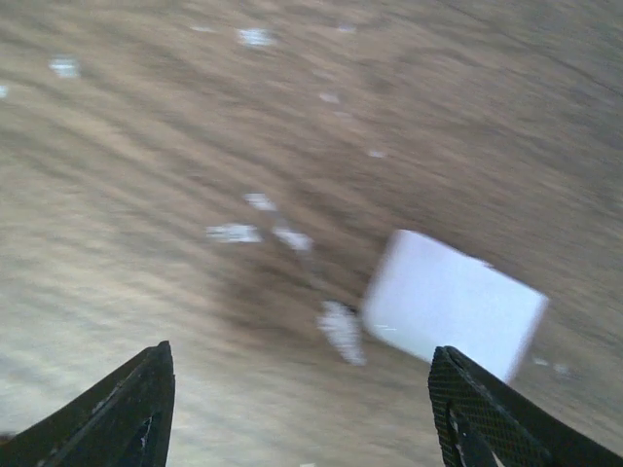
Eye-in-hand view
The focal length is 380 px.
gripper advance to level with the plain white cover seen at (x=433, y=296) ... 1.2 inches
